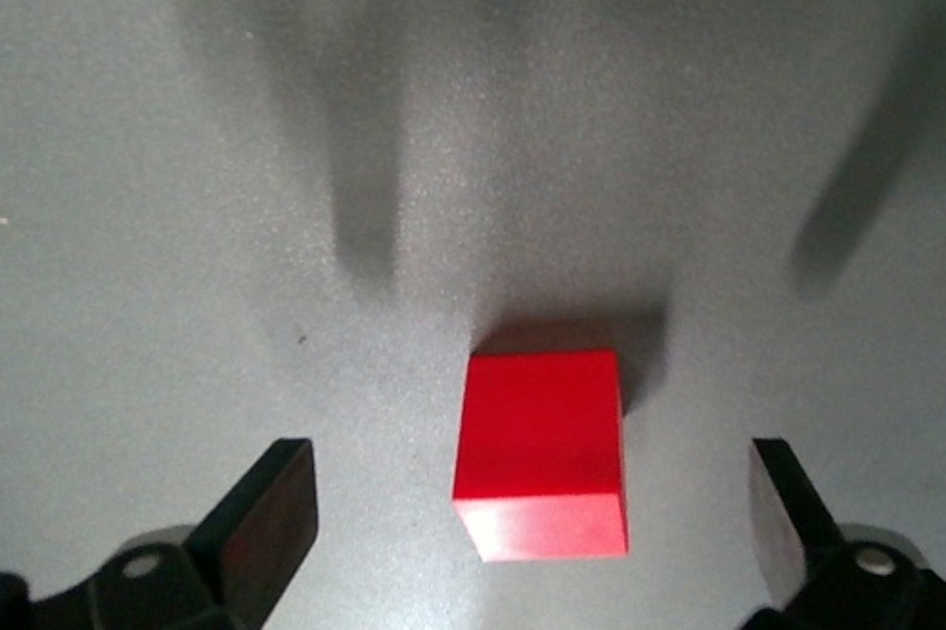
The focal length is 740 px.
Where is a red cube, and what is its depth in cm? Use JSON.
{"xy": [540, 450], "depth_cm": 15.2}
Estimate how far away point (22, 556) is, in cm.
23.7
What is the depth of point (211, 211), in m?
0.145
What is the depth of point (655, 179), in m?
0.139
